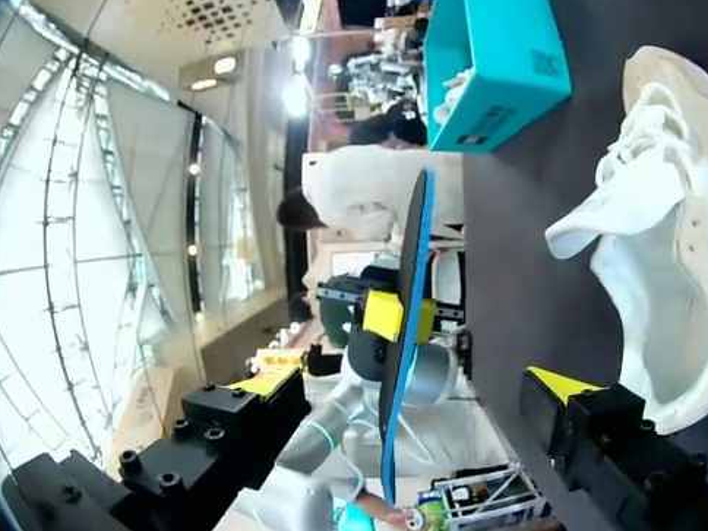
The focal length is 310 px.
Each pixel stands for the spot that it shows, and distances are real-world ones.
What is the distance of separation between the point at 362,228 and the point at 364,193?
0.15 metres

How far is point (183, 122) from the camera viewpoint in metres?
5.13

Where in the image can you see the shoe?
[686,245]

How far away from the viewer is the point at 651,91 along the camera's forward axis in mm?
98

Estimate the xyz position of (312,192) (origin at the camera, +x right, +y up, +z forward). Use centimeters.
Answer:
(-18.5, 30.9, 128.9)

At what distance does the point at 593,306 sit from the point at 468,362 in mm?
640

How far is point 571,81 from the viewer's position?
0.894 feet

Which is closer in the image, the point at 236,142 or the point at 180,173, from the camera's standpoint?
the point at 180,173

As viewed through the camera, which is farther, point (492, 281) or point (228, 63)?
point (228, 63)

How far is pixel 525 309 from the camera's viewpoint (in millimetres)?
483

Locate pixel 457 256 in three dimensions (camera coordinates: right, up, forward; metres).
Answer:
(0.497, 0.042, 1.433)

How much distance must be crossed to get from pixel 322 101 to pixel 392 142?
186.49 inches

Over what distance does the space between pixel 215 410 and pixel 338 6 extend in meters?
6.63

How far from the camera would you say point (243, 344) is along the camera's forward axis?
6.53 m

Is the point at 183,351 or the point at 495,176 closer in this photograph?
the point at 495,176

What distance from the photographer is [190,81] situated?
512.4cm

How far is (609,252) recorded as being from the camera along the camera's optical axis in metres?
0.14

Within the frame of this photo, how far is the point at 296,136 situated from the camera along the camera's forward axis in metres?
6.04
